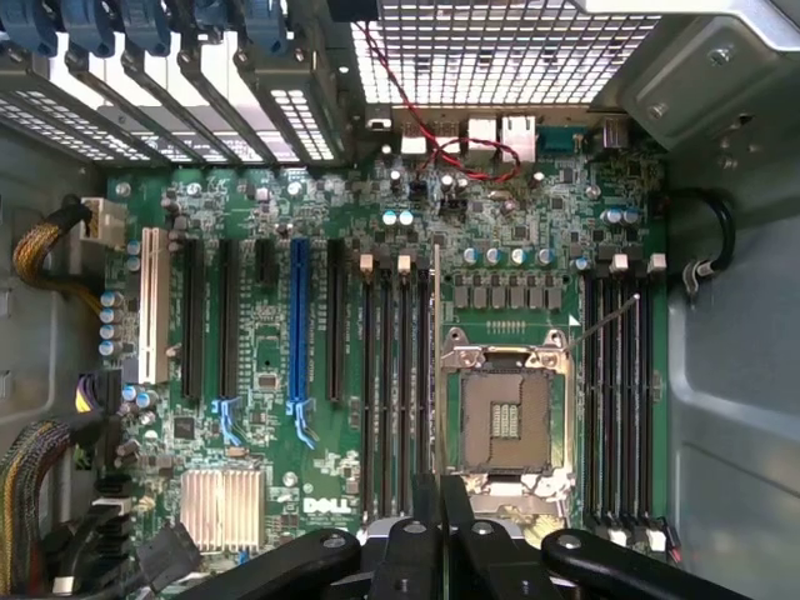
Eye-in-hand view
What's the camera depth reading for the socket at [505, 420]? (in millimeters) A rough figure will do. 276
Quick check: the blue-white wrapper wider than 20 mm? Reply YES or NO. not found
